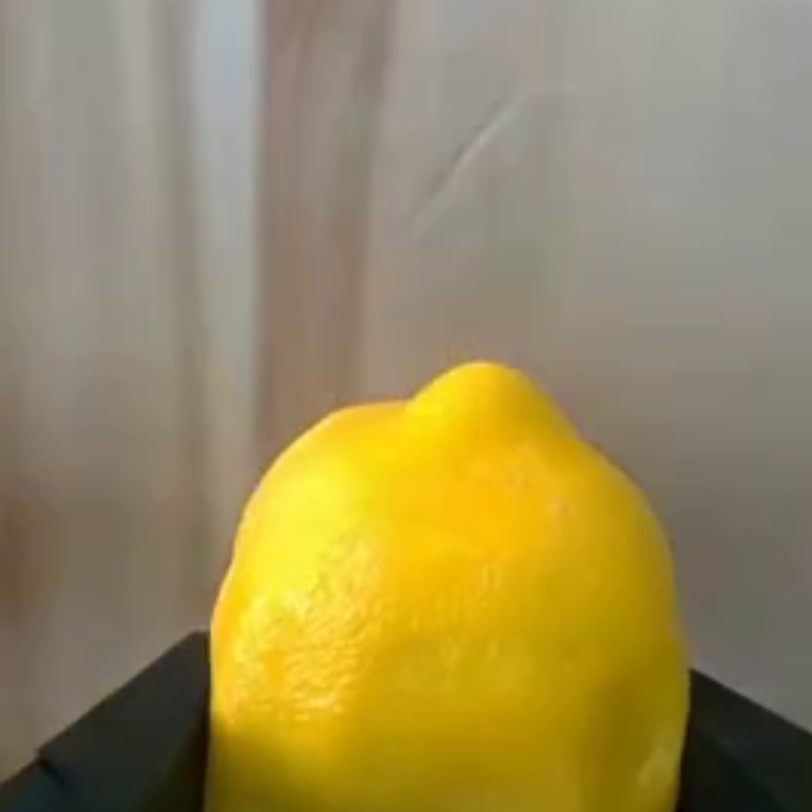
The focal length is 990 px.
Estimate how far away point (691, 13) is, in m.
0.11
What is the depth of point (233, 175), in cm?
11.4
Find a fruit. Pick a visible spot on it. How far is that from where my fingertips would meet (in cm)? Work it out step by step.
Where the fingertips would meet: pixel (430, 685), depth ≈ 11.0 cm
Fruit: pixel (450, 651), depth ≈ 7.6 cm
Forward = object depth - fingertip depth = 7.6 - 11.0 = -3.4 cm
Right of the fingertips ≈ -0.2 cm
Down from the fingertips ≈ -0.8 cm
Straight-line distance = sqrt(forward^2 + right^2 + down^2) = sqrt((-3.4)^2 + (-0.2)^2 + (-0.8)^2) = 3.5 cm
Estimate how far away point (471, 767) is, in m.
0.08
